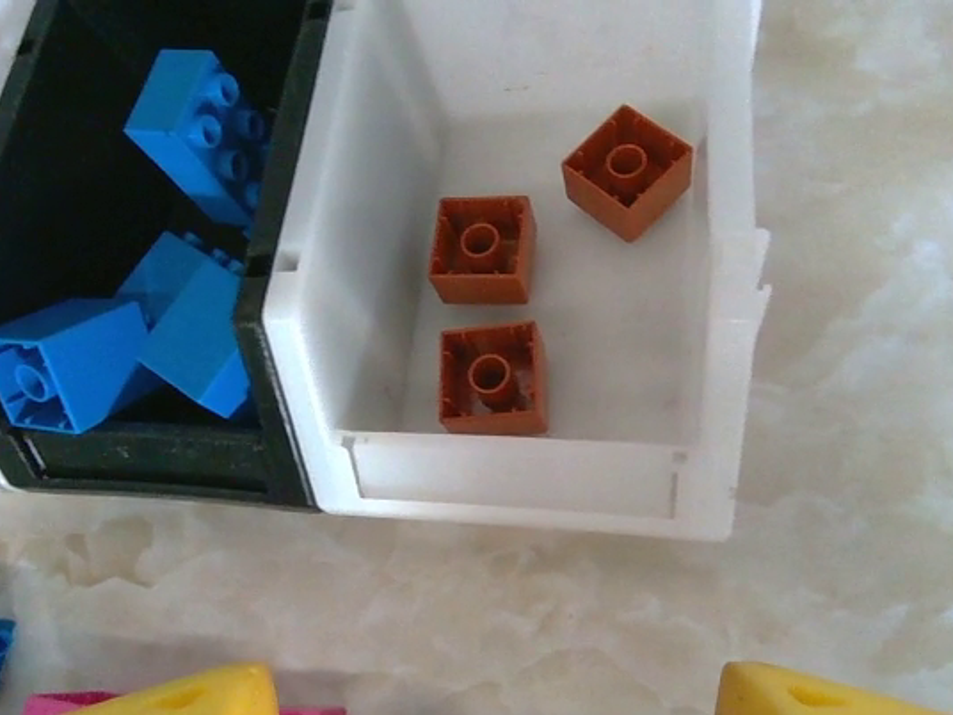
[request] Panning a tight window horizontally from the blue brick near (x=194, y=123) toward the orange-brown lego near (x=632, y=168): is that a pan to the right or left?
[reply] Right.
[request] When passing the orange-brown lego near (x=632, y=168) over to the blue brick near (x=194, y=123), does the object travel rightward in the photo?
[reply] No.
